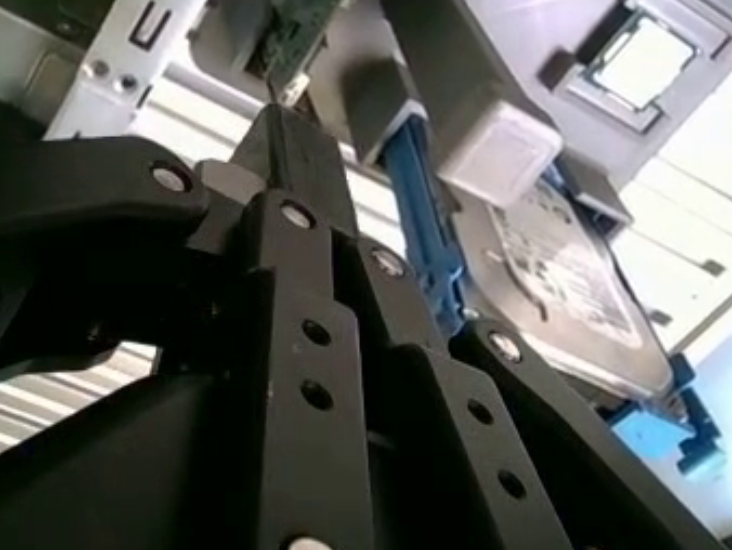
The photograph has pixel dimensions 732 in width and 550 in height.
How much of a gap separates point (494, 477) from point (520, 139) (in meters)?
0.17

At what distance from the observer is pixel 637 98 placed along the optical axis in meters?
0.39

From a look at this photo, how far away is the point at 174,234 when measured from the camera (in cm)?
11.3

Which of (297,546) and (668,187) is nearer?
(297,546)

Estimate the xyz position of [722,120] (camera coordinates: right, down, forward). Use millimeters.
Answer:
(168, -74, 423)

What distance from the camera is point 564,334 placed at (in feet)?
0.99

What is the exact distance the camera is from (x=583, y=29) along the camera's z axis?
0.37m

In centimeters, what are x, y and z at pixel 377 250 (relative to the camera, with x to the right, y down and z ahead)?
(0.2, -0.4, 12.8)

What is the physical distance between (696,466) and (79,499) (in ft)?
0.93

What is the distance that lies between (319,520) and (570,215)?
332 millimetres

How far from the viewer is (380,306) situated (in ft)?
0.37

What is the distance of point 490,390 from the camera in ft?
0.34

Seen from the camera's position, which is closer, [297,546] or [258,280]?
[297,546]

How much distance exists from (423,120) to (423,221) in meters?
0.06

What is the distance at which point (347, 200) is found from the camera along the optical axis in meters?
0.14

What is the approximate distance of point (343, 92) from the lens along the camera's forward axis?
37.7 centimetres

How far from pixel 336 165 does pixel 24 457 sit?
0.09 m

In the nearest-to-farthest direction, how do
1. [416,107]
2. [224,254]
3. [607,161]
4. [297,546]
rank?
[297,546] → [224,254] → [416,107] → [607,161]

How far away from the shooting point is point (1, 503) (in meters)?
0.06

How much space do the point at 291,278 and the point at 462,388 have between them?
0.02 meters

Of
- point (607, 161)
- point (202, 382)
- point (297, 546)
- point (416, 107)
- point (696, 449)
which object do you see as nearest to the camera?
point (297, 546)

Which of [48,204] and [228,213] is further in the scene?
[228,213]

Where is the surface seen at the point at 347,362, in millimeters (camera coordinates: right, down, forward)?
(-2, 9, 92)
